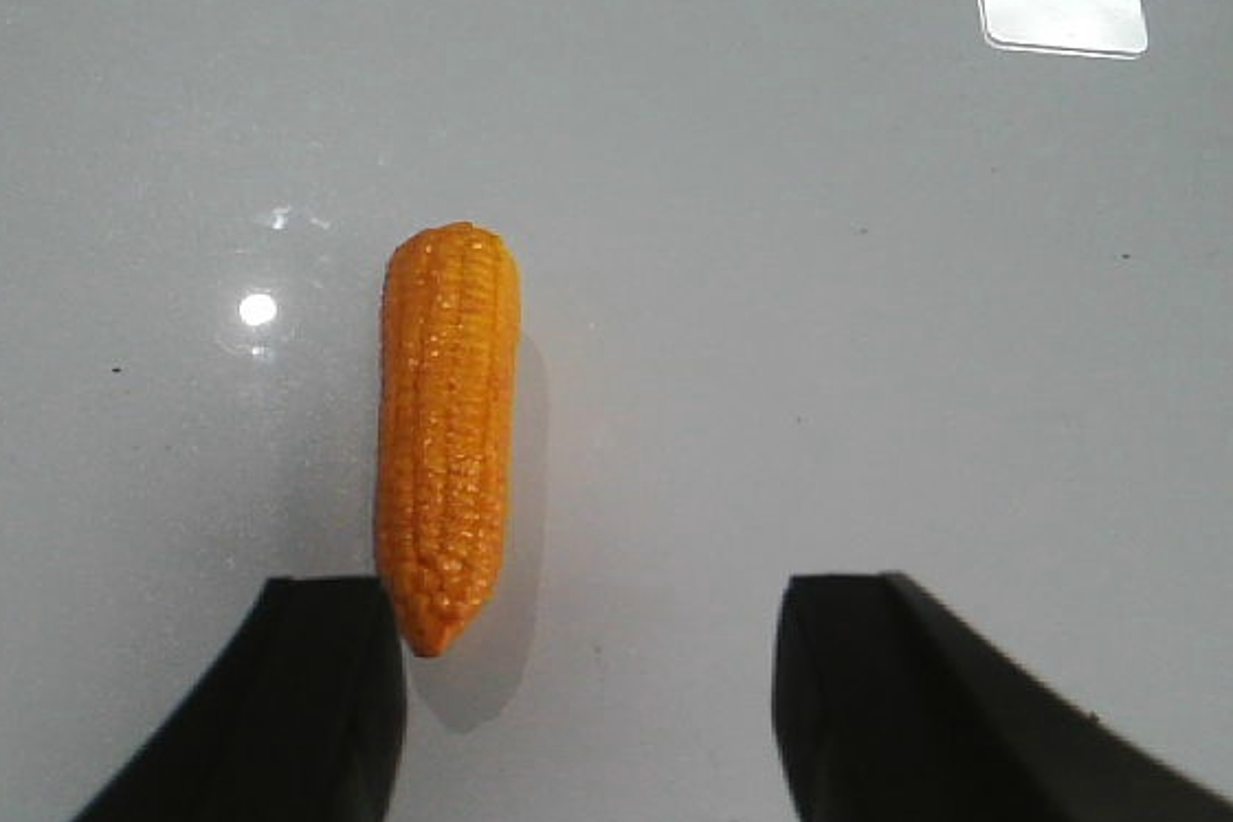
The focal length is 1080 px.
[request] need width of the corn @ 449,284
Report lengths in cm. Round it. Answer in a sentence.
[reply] The corn @ 449,284 is approximately 4 centimeters in width.
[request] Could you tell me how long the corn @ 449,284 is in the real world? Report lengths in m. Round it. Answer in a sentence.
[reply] Taking its longest dimension, the corn @ 449,284 measures about 0.13 meters.
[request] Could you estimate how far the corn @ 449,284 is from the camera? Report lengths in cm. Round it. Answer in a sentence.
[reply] The corn @ 449,284 lies at roughly 34 centimeters from the camera.
